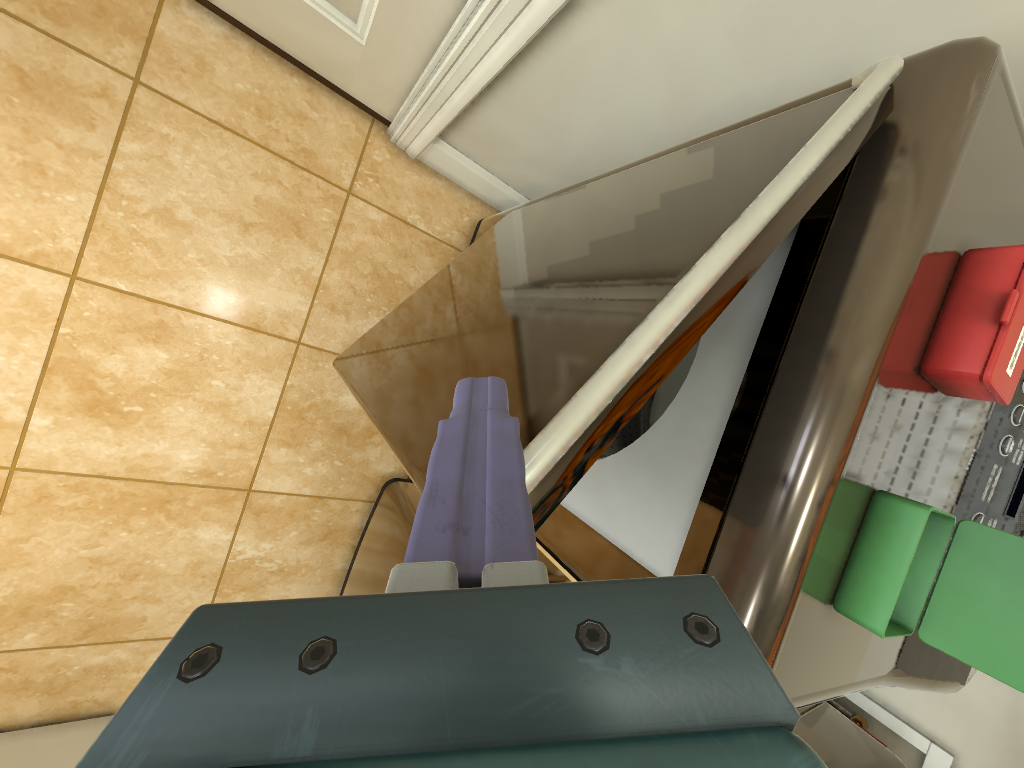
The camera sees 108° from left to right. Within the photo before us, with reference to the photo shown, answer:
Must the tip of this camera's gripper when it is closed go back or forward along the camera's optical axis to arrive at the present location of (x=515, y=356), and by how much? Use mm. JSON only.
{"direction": "forward", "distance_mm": 167}

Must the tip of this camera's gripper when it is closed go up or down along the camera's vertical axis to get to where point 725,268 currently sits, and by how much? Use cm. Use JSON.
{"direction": "up", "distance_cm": 8.2}

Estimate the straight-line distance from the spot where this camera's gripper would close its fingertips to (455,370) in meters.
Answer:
0.22

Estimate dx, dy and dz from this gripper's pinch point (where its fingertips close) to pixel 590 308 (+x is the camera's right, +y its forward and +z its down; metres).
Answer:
(0.081, 0.156, -0.070)

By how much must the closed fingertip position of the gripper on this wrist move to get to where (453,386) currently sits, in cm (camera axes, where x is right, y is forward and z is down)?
(-4.3, 19.2, -0.2)

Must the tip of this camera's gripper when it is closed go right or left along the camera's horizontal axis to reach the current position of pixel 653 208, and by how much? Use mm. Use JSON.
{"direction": "right", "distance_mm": 169}

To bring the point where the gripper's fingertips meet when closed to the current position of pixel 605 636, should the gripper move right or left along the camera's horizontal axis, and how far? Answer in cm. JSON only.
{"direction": "right", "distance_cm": 2.6}

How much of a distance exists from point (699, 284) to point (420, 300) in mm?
578

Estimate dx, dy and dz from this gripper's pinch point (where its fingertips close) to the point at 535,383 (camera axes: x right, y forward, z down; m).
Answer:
(0.031, 0.116, -0.005)

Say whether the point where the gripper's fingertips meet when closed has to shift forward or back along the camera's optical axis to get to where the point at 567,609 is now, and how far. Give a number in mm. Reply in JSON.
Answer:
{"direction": "back", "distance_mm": 113}

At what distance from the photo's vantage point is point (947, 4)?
38.0cm

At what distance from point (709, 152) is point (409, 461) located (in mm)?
485

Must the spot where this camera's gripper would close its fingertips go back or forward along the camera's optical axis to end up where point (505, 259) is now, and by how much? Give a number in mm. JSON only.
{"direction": "forward", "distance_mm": 435}

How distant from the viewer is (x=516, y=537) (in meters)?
0.08

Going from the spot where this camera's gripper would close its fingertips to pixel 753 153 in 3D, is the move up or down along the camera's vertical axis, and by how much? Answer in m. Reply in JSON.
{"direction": "up", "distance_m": 0.234}

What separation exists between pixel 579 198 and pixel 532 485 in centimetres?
57.1

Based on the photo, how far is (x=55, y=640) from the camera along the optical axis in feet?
2.83

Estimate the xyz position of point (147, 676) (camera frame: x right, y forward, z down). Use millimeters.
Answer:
(-47, 48, 37)

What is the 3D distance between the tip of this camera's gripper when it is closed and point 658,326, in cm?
12.9

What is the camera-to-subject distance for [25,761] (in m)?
0.81
